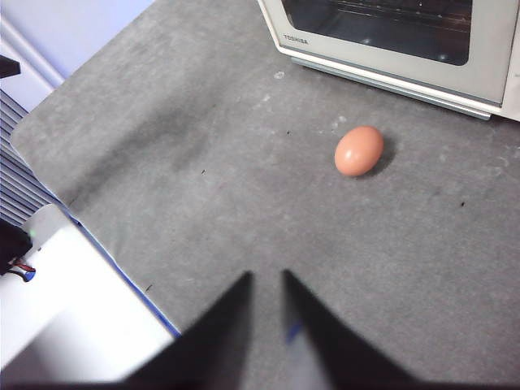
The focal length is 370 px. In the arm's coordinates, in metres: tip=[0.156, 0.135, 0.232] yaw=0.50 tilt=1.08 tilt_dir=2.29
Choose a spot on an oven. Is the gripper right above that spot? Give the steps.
Oven: at (366, 59)
Going straight down, the gripper lands: below the image
Offset right in the image ≈ 0.060 m
Offset up in the image ≈ 0.318 m
Image right, in the arm's axes = (cos(yaw), sin(yaw)) = (cos(0.50), sin(0.50)) = (0.878, 0.479)
Image up, in the arm's axes = (-sin(yaw), cos(yaw)) = (-0.479, 0.878)
Move = offset right · image right + offset up · image up = 0.060 · (0.878, 0.479) + 0.318 · (-0.479, 0.878) = (-0.100, 0.308) m
Goal = tip + move = (0.156, 0.135) + (-0.100, 0.308) = (0.056, 0.443) m
Length of the move = √((-0.100)² + 0.308²) = 0.324 m
Lined up (within 0.02 m)? 0.324 ≥ 0.02, so no
